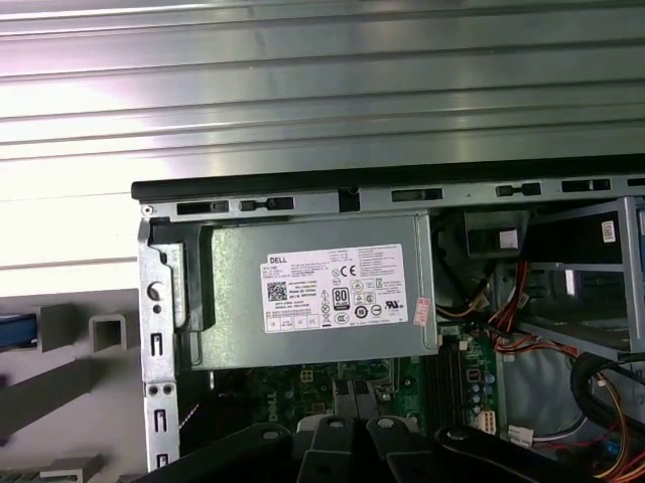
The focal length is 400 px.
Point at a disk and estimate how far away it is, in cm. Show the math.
Pixel: (11, 331)
Opposite edges: (18, 314), (18, 347)
Apparent size = 347 - 314 = 33 px
True size ≈ 2.6 cm
Depth = focal length × true size / apparent size = 400 × 2.6 / 33 = 31.5 cm
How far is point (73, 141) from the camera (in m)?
0.376
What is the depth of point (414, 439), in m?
0.103
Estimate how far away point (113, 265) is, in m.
0.372
